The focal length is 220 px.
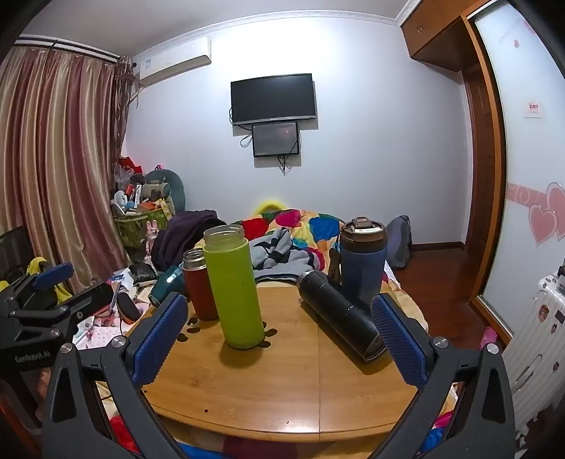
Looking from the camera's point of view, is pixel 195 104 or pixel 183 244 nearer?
pixel 183 244

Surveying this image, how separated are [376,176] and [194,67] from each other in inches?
84.36

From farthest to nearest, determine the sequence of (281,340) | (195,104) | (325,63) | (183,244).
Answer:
(195,104)
(325,63)
(183,244)
(281,340)

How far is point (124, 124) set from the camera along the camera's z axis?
1801 mm

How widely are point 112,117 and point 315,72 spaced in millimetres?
2147

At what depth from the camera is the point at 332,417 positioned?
17.6 cm

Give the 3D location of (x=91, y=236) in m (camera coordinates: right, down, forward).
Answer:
(-1.648, 0.015, 1.424)

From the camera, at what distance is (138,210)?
1702mm

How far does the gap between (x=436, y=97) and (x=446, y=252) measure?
168.6cm

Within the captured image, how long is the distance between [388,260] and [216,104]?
2.150 meters

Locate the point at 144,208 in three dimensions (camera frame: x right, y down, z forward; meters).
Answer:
(-1.194, -0.237, 1.707)

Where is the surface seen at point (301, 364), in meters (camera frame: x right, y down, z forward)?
(0.034, 0.180, 0.262)

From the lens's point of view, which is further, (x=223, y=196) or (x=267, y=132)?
(x=223, y=196)

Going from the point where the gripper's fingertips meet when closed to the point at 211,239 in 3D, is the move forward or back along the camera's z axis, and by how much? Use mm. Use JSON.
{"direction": "forward", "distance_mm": 136}

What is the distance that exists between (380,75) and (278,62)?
3.216 ft

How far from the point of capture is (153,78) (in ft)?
5.389

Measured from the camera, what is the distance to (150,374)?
61 millimetres

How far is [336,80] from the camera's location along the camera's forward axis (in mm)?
1578

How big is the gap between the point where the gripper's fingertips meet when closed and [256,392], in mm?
189

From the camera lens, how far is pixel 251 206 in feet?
6.785

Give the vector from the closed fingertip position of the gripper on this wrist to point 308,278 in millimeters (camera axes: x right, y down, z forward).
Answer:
(56, 42, 254)

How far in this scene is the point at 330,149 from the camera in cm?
181.0

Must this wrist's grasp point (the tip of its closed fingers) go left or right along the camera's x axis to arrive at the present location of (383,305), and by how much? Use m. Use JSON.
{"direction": "right", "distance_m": 0.051}

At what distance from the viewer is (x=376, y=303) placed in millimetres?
102

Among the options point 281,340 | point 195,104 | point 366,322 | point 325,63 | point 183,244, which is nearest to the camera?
point 366,322

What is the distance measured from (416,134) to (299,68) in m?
1.270

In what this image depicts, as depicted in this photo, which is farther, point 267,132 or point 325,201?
point 325,201
